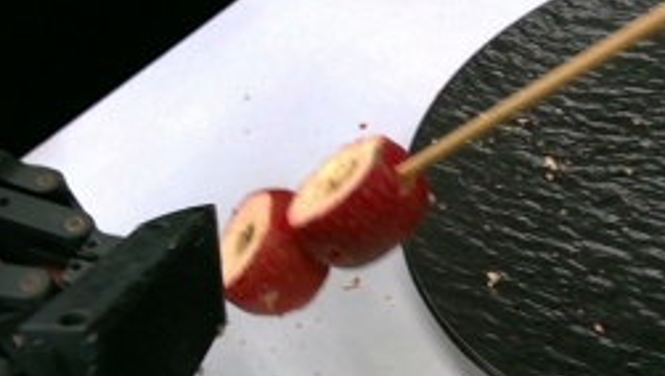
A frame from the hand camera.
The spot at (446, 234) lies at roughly 19.8 centimetres from the camera.
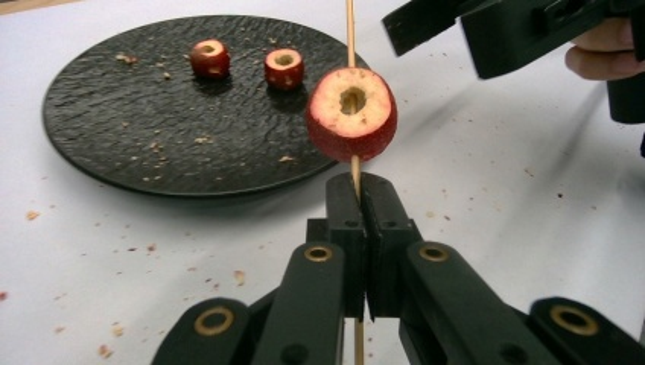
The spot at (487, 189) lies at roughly 20.5 centimetres from the camera.
